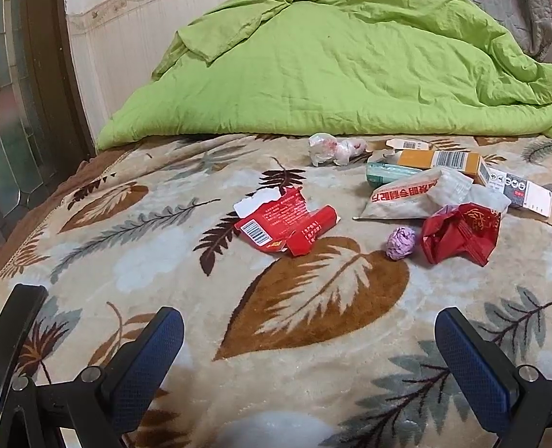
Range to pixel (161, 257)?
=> approx. 289 millimeters
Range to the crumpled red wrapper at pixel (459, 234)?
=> approx. 221 millimeters
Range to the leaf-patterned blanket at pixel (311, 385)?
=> approx. 161 millimeters
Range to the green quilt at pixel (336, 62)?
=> approx. 575 millimeters
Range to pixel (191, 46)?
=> approx. 634 millimeters
